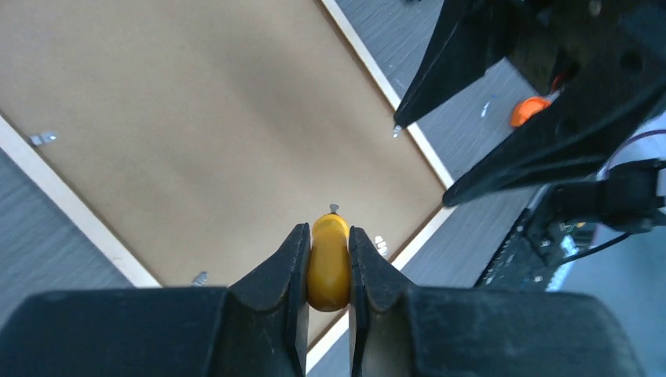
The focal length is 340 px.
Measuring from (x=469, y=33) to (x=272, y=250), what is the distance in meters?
0.254

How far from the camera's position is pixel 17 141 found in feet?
0.862

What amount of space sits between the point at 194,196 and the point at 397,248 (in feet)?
0.758

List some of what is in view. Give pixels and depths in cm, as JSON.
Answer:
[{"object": "brown backing board", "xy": [196, 118], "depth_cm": 32.1}]

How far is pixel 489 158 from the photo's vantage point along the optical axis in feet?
0.556

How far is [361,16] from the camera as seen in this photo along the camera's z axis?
414mm

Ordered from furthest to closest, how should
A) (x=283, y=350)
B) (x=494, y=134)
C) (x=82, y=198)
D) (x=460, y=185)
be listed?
(x=494, y=134) > (x=82, y=198) > (x=460, y=185) > (x=283, y=350)

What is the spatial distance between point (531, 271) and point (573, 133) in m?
0.438

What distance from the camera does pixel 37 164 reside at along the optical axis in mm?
267

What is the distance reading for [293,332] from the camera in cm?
7.5

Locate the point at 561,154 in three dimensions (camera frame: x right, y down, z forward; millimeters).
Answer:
(112, -18, 165)

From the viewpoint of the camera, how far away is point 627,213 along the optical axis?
421mm

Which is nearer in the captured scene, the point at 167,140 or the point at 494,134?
the point at 167,140

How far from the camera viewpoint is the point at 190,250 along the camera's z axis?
0.310 metres

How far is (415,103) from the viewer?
0.210 metres

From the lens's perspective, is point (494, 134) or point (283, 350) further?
point (494, 134)

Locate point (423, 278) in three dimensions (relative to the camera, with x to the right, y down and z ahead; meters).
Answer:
(0.114, 0.110, 0.425)

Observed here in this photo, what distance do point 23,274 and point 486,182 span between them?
0.347 meters
